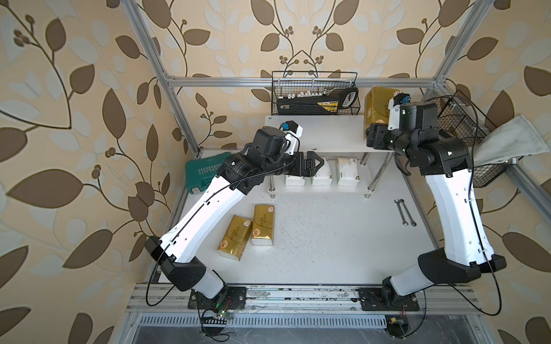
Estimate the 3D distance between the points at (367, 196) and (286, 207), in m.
0.393
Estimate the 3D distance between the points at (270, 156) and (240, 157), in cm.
6.8
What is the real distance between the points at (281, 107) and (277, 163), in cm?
40.4
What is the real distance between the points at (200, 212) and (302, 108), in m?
0.603
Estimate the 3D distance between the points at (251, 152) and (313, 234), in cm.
57.2
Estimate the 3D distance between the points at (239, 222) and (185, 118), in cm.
63.5
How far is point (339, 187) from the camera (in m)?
0.990
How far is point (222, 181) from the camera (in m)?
0.438
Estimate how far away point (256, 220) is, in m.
0.878
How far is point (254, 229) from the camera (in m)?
0.849
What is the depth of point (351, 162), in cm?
101.5
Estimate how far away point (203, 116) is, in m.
1.098
